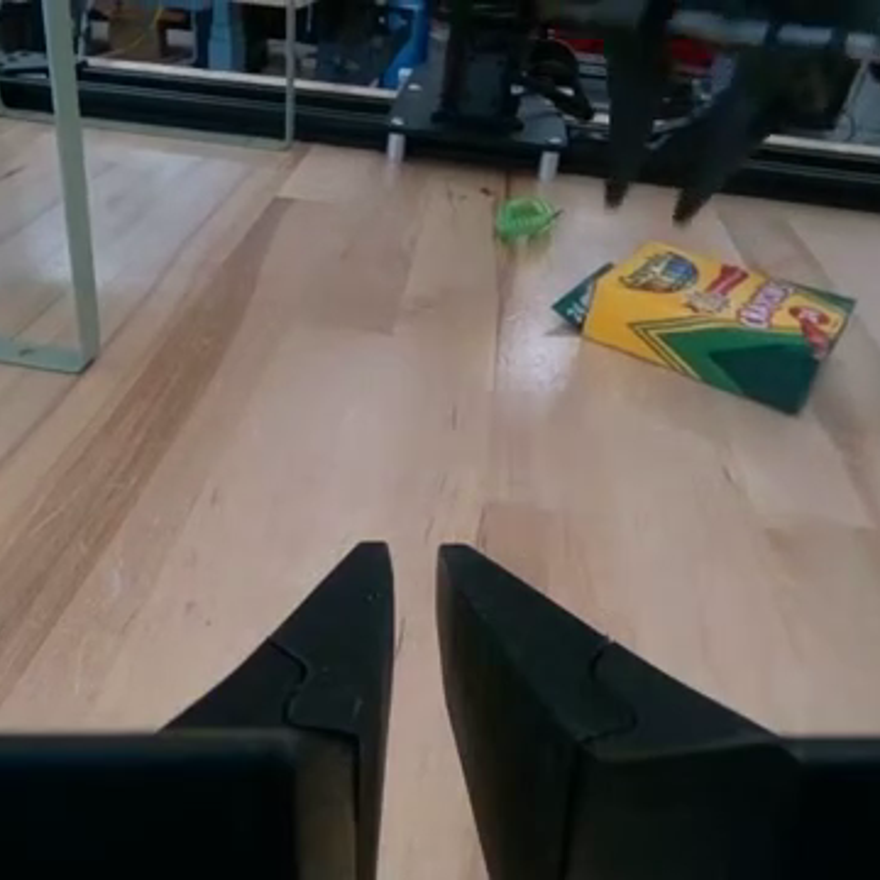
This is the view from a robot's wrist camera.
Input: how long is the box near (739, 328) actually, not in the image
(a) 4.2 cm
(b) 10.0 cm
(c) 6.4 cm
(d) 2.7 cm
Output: (b) 10.0 cm
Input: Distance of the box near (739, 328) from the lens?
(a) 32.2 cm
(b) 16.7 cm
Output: (a) 32.2 cm
